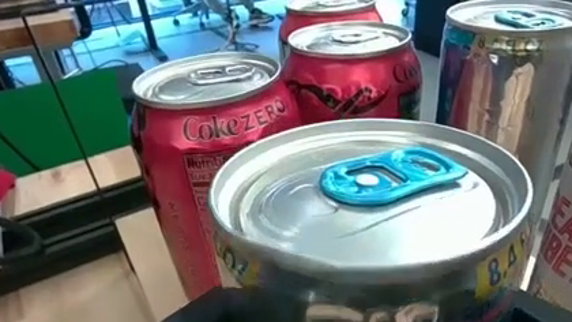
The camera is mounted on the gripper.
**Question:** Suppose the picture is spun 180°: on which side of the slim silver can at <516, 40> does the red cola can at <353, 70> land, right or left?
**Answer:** Right.

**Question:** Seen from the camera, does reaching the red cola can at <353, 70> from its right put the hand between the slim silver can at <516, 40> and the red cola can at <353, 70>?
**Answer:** Yes.

